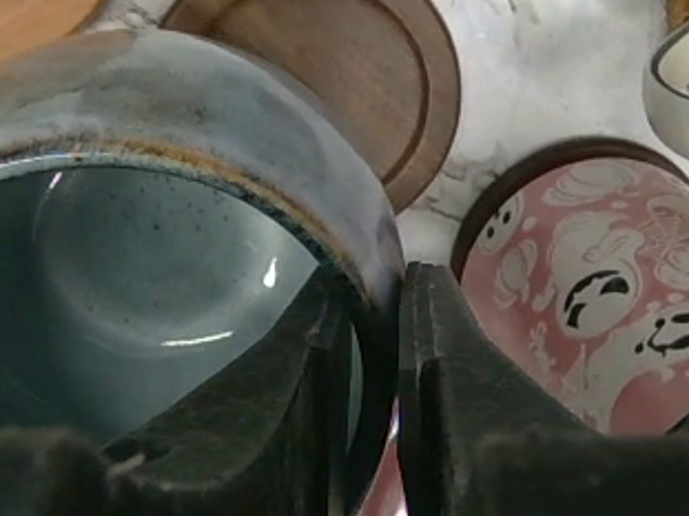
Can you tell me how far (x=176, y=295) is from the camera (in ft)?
0.607

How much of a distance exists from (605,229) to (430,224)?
0.068 metres

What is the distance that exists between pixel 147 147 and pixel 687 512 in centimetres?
9.3

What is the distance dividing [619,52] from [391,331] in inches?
6.75

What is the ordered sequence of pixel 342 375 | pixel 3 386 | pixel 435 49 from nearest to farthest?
pixel 342 375 < pixel 3 386 < pixel 435 49

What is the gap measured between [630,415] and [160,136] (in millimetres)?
108

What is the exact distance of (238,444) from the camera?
77 mm

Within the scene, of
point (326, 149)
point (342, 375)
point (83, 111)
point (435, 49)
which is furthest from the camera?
point (435, 49)

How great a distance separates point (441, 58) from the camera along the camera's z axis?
0.244m

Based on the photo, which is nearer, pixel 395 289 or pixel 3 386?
pixel 395 289

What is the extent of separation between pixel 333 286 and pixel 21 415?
7.5 cm

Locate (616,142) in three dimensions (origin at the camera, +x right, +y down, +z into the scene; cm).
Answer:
(8.5, -3.6, 26.6)

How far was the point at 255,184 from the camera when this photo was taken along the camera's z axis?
0.385ft

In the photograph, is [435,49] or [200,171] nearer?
[200,171]

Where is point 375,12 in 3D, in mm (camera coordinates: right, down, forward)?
(9, -68, 237)

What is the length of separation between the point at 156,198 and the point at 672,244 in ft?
0.389

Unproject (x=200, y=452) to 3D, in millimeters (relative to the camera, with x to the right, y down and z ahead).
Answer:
(-12, 16, 75)

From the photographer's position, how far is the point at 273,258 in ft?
0.608

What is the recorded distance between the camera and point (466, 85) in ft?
0.837

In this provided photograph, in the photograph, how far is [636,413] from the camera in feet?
0.558

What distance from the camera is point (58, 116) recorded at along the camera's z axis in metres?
0.118

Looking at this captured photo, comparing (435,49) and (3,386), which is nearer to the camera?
(3,386)

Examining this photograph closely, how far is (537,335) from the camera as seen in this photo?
0.211 metres
